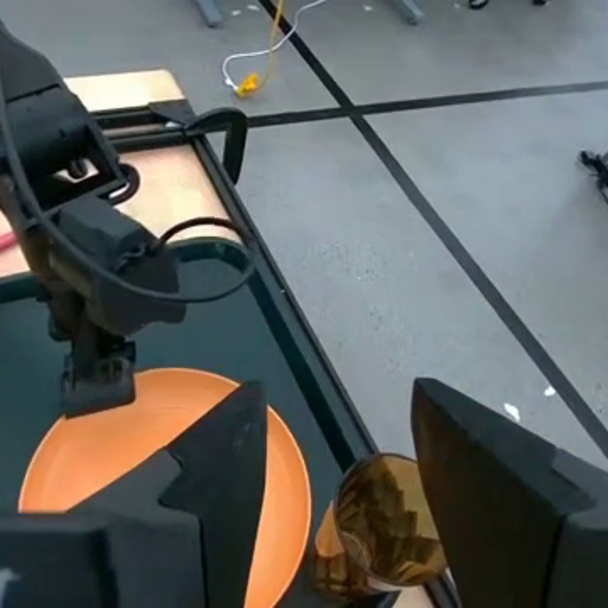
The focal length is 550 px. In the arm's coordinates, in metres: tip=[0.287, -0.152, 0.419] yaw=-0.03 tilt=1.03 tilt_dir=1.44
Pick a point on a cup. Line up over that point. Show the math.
Cup: pixel (377, 517)
Going straight down, the gripper lands: below the picture
Error right in the picture ≈ 0.134 m
Error up in the picture ≈ 0.093 m
Picture right, in the arm's axes = (cos(yaw), sin(yaw)) = (cos(-0.03), sin(-0.03)) = (1.000, -0.030)
Picture up, in the arm's axes = (-sin(yaw), cos(yaw)) = (0.030, 1.000)
Move = error right * picture right + error up * picture up = 0.134 * (1.000, -0.030) + 0.093 * (0.030, 1.000) = (0.137, 0.089) m
Goal = tip + move = (0.287, -0.152) + (0.137, 0.089) = (0.424, -0.063) m
Distance to move = sqrt(0.137^2 + 0.089^2) = 0.163 m
Lined up before moving (within 0.02 m)? 0.163 >= 0.02, so no
